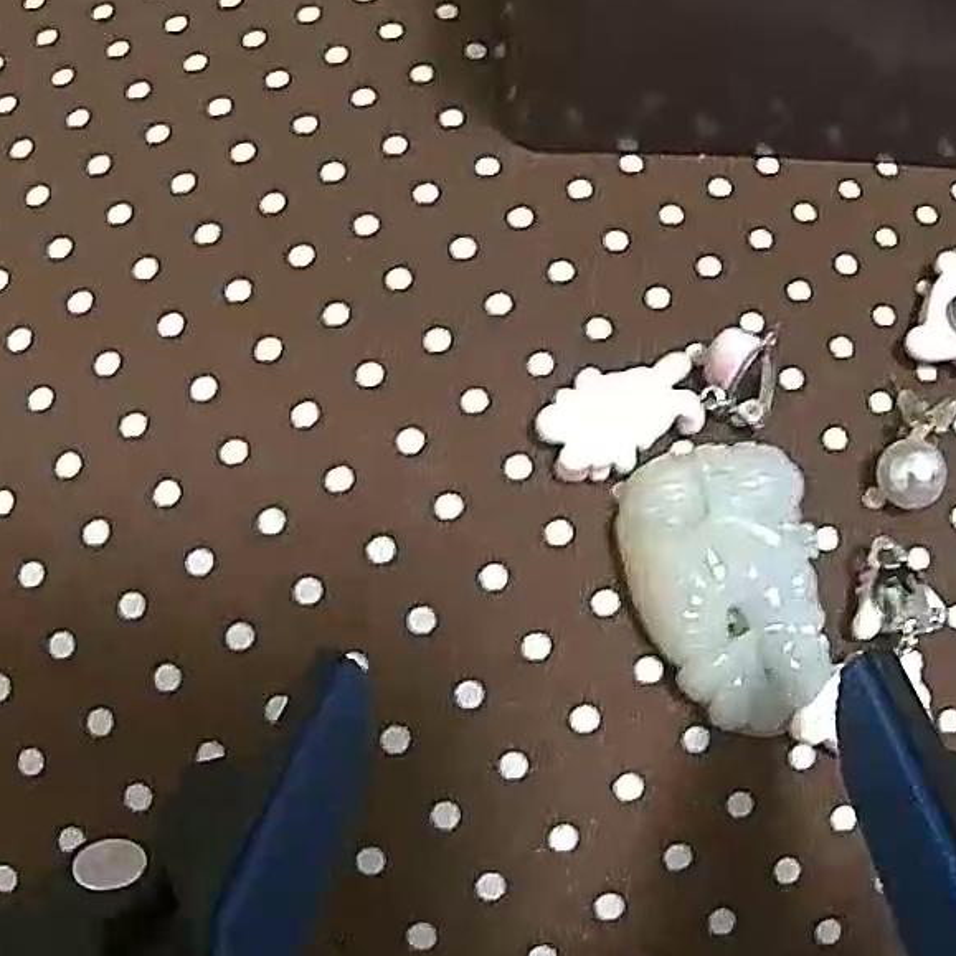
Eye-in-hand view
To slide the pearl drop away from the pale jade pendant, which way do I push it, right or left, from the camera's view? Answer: Right.
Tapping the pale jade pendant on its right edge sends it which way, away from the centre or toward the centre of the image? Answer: Toward the centre.
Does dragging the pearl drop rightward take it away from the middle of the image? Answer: Yes.
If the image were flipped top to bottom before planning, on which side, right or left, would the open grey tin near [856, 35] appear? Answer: Right.
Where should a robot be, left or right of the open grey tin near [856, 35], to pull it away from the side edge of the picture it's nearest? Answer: Left.
